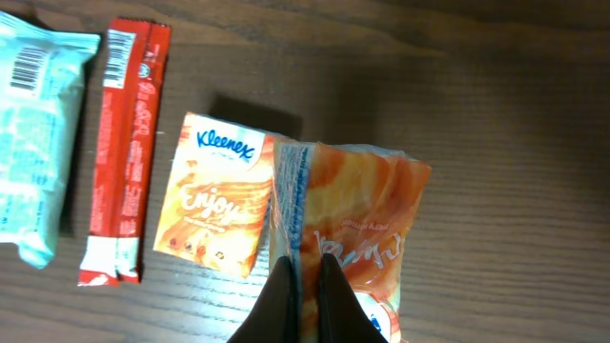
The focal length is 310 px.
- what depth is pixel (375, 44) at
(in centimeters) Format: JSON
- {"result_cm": 17}
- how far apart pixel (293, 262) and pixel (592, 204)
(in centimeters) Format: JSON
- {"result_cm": 19}
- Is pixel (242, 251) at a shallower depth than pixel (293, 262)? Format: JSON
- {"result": false}
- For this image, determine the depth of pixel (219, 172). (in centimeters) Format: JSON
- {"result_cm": 15}
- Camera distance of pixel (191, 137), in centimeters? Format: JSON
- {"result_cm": 15}
